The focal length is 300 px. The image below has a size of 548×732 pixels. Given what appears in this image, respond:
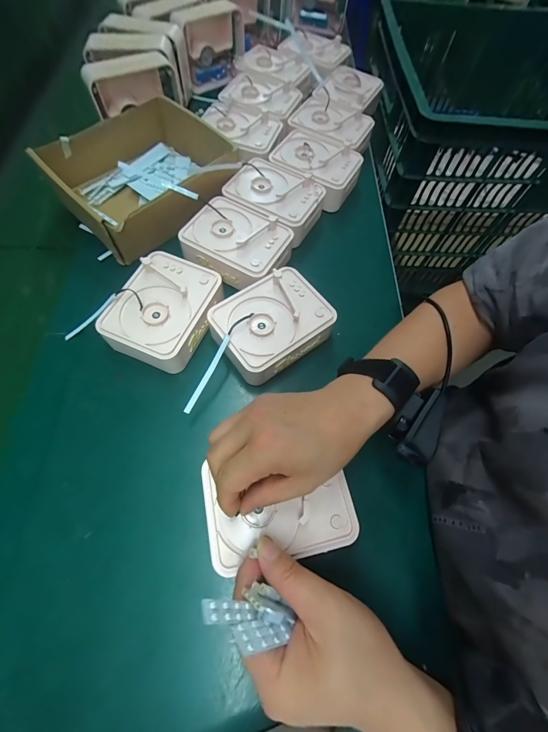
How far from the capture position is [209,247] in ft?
1.20

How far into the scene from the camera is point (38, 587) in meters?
0.26

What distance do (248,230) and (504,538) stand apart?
40.2 centimetres

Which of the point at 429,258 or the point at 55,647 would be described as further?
the point at 429,258

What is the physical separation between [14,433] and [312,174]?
19.11 inches

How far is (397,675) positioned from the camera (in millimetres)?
178

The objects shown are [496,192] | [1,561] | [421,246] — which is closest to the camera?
[1,561]

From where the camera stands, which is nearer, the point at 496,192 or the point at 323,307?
the point at 323,307

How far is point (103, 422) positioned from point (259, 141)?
0.45m

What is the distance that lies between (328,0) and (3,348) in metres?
0.96

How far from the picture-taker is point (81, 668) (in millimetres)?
240

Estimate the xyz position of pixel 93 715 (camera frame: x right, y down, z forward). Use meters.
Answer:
(-0.139, 0.268, 0.230)

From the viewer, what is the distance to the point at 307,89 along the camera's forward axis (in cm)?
56.5

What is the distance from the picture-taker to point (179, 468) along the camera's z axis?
318mm

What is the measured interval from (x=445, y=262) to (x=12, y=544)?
91.7cm

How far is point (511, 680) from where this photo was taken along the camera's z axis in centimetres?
17.1

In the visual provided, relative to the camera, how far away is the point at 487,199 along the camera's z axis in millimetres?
583

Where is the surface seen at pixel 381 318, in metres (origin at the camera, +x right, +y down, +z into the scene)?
(0.143, -0.063, 0.399)

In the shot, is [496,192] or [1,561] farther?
[496,192]

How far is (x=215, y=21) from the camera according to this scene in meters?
0.50

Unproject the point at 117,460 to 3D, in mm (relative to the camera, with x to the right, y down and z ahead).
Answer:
(-161, 97, 307)

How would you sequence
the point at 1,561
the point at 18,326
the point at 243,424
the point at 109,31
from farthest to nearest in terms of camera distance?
the point at 109,31 → the point at 18,326 → the point at 1,561 → the point at 243,424

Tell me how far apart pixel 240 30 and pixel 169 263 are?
0.53 metres
